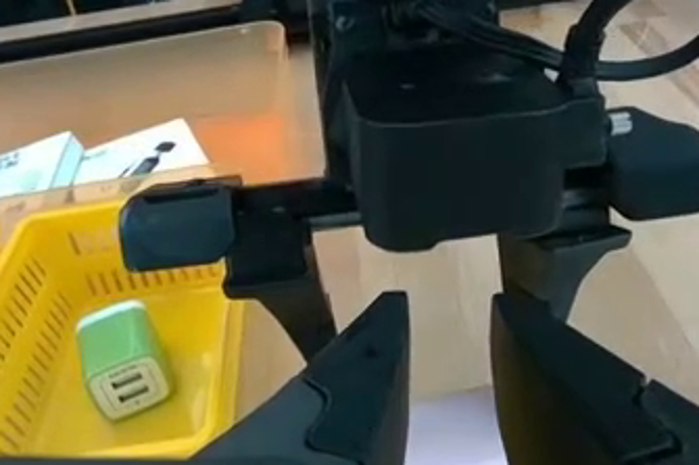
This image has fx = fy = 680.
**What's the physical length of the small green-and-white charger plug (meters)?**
0.045m.

